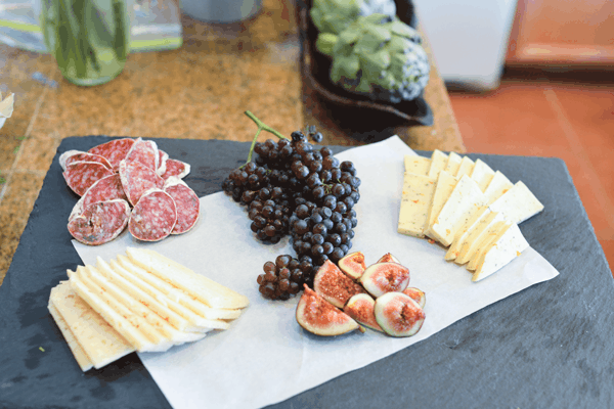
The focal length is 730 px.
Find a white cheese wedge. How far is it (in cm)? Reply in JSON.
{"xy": [457, 210], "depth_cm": 57.5}
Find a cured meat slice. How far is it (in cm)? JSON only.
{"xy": [100, 222], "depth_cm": 55.4}
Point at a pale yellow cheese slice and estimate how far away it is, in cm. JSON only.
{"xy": [414, 203], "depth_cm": 59.1}
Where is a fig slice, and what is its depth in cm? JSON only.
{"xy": [322, 316], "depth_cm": 49.9}
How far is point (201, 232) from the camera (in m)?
0.570
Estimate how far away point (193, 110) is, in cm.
77.9
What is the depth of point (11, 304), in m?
0.511
